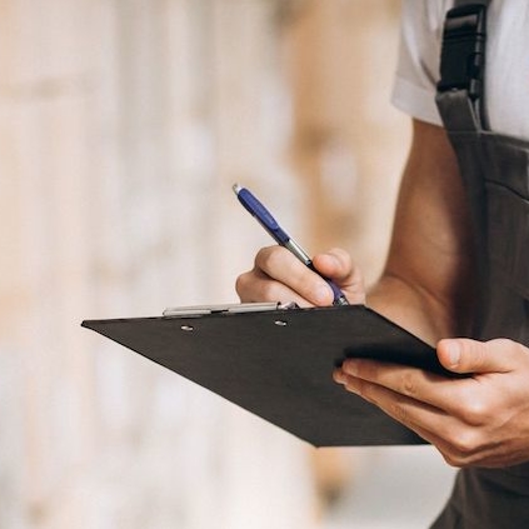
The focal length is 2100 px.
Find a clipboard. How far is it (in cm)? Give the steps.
Location: (282, 364)
Endpoints: (83, 322), (447, 373)
Size in the image = √((447 - 83)² + (373 - 322)²) = 368 px
Physical size ≈ 27.1 cm
Distance from the camera = focal length × physical size / size in the image = 2100 × 27.1 / 368 = 154.6 cm
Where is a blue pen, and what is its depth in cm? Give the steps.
Location: (282, 235)
Endpoints: (231, 185), (349, 304)
Size in the image = √((349 - 231)² + (304 - 185)²) = 168 px
Physical size ≈ 12.9 cm
Distance from the camera = focal length × physical size / size in the image = 2100 × 12.9 / 168 = 161.2 cm
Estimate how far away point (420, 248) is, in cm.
183.0
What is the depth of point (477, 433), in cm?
148.9
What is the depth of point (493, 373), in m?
1.48
